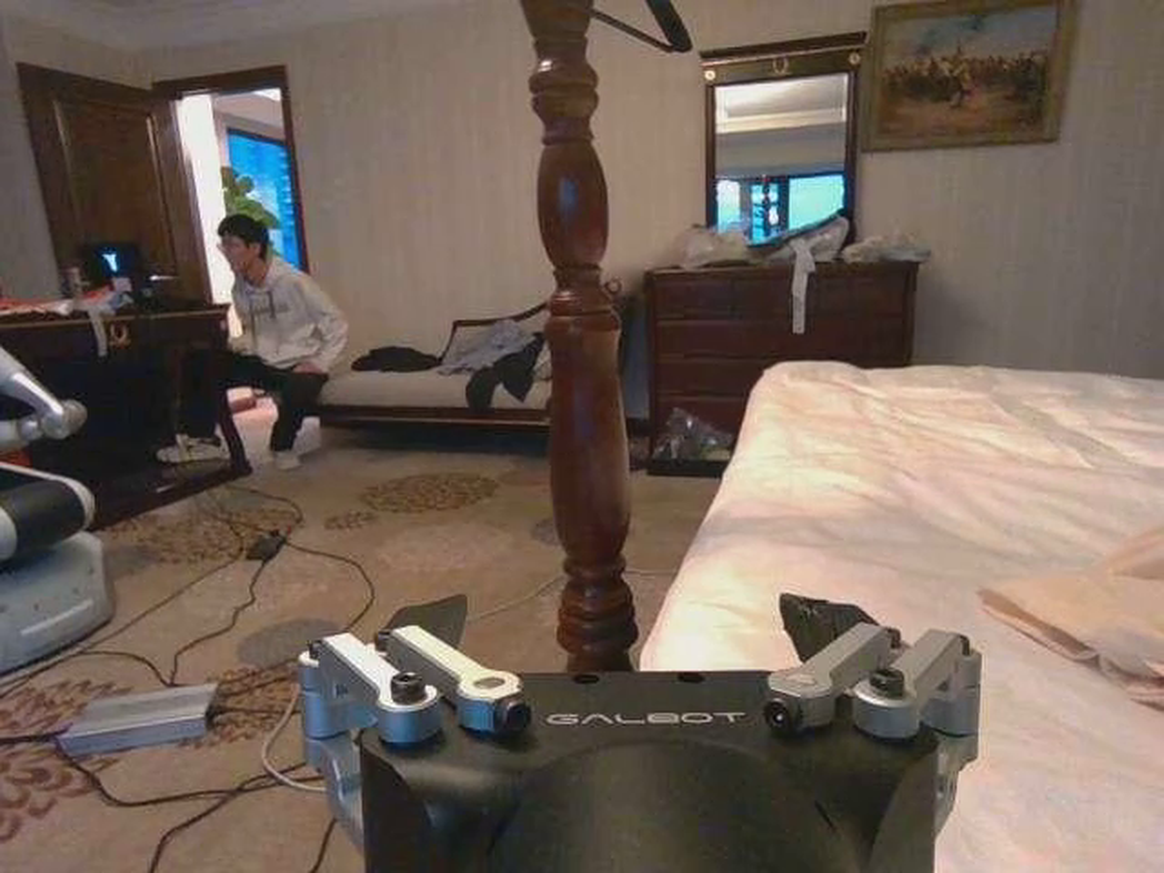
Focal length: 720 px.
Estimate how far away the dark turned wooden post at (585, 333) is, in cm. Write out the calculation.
True size ≈ 8.7 cm
Edge pixels: (546, 336), (619, 332)
Size in pixels = √((619 − 546)² + (336 − 332)²) = 73 px
Depth = focal length × true size ÷ size in pixels = 720 × 8.7 ÷ 73 = 85.8 cm
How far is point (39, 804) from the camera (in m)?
1.272
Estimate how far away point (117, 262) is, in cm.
291.4
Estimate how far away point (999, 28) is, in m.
3.135
